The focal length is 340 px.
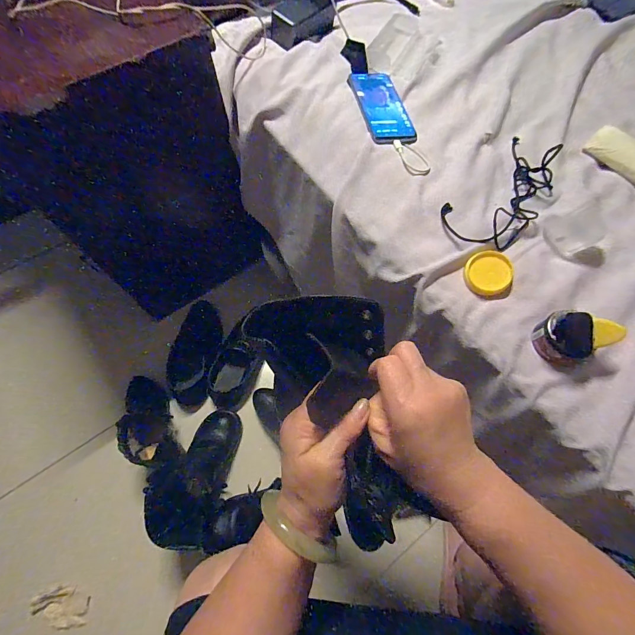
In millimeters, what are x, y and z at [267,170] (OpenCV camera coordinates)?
(-93, -272, 627)

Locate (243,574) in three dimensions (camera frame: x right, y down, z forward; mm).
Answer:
(-60, 206, 271)

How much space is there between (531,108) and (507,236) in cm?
28.7

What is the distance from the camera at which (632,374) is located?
374 mm

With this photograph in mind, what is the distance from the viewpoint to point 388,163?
502 millimetres

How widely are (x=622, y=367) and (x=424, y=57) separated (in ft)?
1.93

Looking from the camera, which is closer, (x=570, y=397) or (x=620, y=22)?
(x=570, y=397)

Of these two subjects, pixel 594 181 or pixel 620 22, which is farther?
pixel 620 22

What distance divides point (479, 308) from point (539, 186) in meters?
0.21

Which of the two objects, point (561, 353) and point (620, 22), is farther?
point (620, 22)

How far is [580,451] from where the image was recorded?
1.213 ft

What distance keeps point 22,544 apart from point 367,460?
0.84 metres

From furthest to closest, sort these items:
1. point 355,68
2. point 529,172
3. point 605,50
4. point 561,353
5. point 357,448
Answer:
1. point 605,50
2. point 355,68
3. point 529,172
4. point 561,353
5. point 357,448

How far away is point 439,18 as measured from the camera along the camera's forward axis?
67.2 cm

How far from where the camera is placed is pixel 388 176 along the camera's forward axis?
497 mm

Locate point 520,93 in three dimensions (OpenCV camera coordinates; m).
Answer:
(0.344, -0.379, 0.570)

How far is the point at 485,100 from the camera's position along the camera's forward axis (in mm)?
550

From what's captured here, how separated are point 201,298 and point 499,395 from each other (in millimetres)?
689

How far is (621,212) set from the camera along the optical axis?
1.531 feet

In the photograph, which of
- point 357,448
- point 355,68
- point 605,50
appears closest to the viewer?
point 357,448

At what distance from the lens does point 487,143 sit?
0.52m

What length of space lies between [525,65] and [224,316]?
79.8 cm

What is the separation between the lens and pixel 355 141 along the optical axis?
51.7 centimetres
